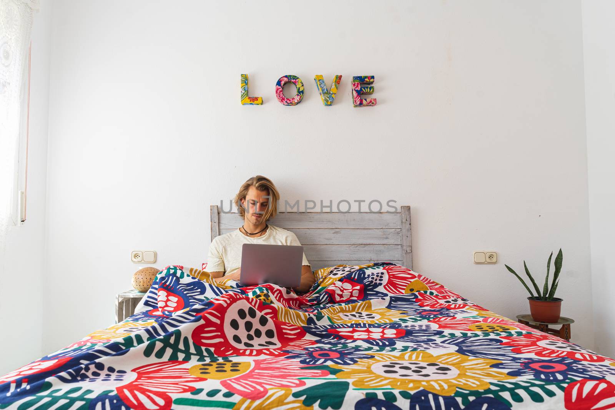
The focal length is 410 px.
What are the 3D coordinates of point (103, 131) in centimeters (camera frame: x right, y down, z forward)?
(-136, -49, 271)

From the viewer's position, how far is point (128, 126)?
2.71m

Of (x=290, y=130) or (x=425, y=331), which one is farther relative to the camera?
(x=290, y=130)

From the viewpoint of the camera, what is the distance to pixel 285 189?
267cm

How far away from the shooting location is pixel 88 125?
2.71 meters

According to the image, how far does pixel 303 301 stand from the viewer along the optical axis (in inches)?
75.7

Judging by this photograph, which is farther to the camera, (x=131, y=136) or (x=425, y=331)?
(x=131, y=136)

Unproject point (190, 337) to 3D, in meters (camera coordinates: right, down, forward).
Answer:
(-0.33, 0.37, 1.14)

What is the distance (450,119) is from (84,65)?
247 cm

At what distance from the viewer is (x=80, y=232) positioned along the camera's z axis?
2680 millimetres

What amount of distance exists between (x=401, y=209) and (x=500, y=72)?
1145 millimetres

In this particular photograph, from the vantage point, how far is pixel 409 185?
8.76 ft

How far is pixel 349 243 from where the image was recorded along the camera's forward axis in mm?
2609

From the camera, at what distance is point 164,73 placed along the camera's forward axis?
8.93 feet

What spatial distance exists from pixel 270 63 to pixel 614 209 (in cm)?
231

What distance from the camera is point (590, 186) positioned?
2637 millimetres

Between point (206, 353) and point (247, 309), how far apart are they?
22cm

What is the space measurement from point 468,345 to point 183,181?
2.02 metres

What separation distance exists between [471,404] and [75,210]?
2.65m

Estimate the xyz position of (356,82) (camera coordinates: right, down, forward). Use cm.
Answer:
(31, -79, 262)
